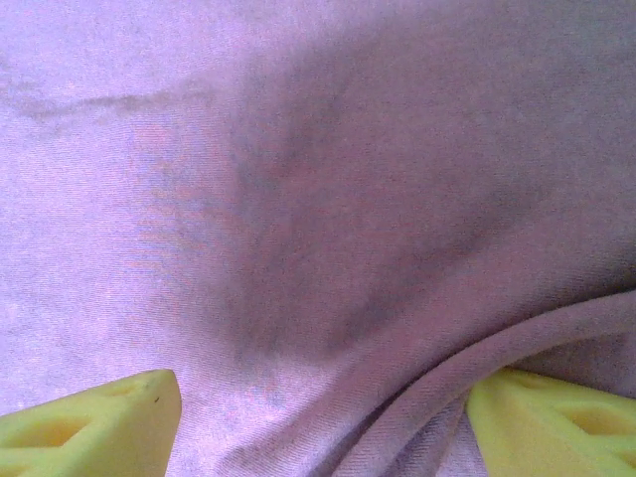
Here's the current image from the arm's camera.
From the camera, how far is the maroon t-shirt near (298, 198)?
10.7 centimeters

Which horizontal and vertical shift centers the end effector on the maroon t-shirt near (298, 198)?
0.7 centimeters to the left; 3.6 centimeters up

